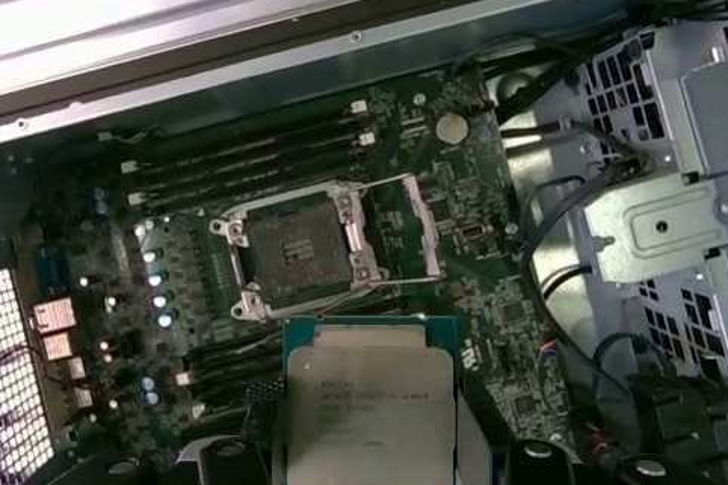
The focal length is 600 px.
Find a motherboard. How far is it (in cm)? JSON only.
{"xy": [357, 201], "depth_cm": 37.5}
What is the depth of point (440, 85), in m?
0.386
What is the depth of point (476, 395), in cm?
14.5
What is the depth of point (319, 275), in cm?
37.9
